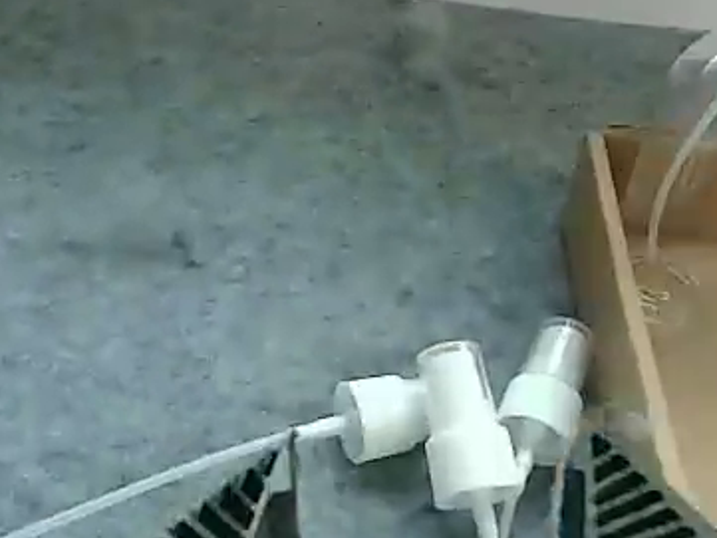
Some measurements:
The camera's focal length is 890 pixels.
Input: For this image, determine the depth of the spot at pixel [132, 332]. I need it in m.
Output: Roughly 0.272 m
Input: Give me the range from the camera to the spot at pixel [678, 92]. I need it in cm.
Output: Roughly 25.5 cm
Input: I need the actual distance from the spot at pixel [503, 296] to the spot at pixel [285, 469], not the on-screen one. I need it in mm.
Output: Roughly 186 mm
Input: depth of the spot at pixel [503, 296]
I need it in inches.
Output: Roughly 11.8 in
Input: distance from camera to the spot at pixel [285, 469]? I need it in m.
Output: Roughly 0.124 m
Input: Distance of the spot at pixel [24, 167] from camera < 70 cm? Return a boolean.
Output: True
